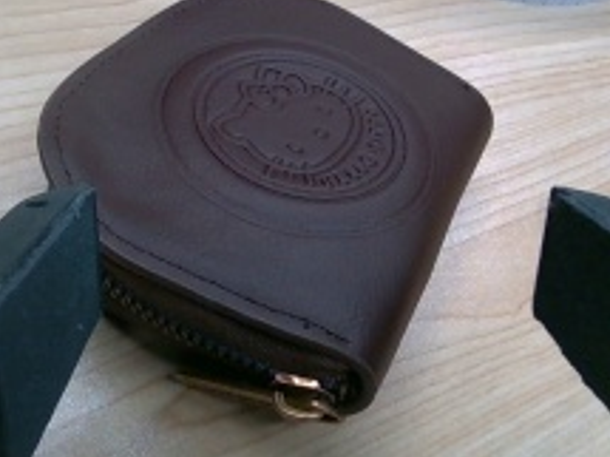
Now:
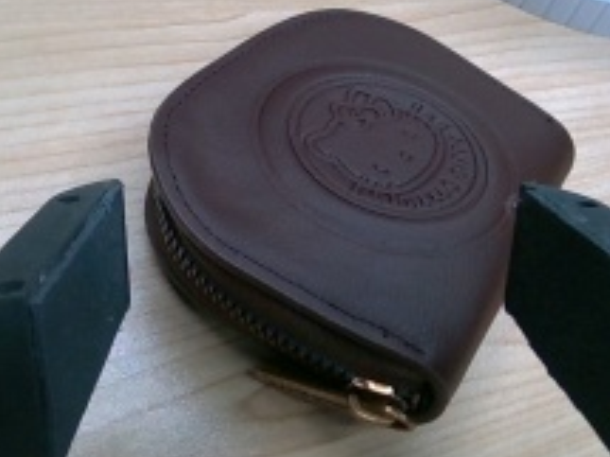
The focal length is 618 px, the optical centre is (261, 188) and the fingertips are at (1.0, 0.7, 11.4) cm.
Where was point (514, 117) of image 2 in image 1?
[432, 87]
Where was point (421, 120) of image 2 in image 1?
[335, 95]
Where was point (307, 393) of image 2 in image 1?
[231, 393]
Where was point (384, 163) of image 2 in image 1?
[298, 142]
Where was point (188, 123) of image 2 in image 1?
[83, 114]
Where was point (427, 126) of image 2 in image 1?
[341, 101]
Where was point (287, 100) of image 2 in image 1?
[192, 83]
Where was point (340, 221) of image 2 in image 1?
[253, 208]
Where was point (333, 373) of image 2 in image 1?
[255, 370]
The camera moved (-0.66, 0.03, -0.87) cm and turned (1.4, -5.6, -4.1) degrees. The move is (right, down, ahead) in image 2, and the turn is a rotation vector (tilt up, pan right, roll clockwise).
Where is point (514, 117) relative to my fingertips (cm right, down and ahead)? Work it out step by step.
In image 1: (432, 87)
Lens distortion: small, but the shift is too small to rely on once the turn is undone
Depth ≈ 16.5 cm
Right of the camera = (x − centre x) × depth ÷ focal length = (514 − 261) × 16.5 ÷ 618 = 6.8 cm
Down from the camera = (y − centre y) × depth ÷ focal length = (117 − 188) × 16.5 ÷ 618 = -1.9 cm
From the fingertips = (right, down, depth) − fingertips = (6.8, -1.9, 16.5) − (1.0, 0.7, 11.4) = (5.8, -2.6, 5.1) cm
Is that point where the fingertips would close? no
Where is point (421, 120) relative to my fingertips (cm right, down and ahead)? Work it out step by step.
In image 1: (335, 95)
Lens distortion: small
Corrected for the turn = (335, 95) rotated by (-1.4, 5.6, 4.1) degrees = (403, 117)
Disparity in x = 403 − 421 = -18 px
Pixels from centre = 403 − 261 = 142 px
Depth = (focal length × move right − pixels from centre × move ahead) ÷ disparity = (618 × (-0.66) − 142 × (-0.87)) ÷ (-18) = (-407.88 − (-123.54)) ÷ (-18) = -284.34 ÷ (-18) = 15.8 cm
Right of the camera = (x − centre x) × depth ÷ focal length = (421 − 261) × 15.8 ÷ 618 = 4.1 cm
Down from the camera = (y − centre y) × depth ÷ focal length = (120 − 188) × 15.8 ÷ 618 = -1.7 cm
From the fingertips = (right, down, depth) − fingertips = (4.1, -1.7, 15.8) − (1.0, 0.7, 11.4) = (3.1, -2.4, 4.4) cm
Is that point where the fingertips would close? no
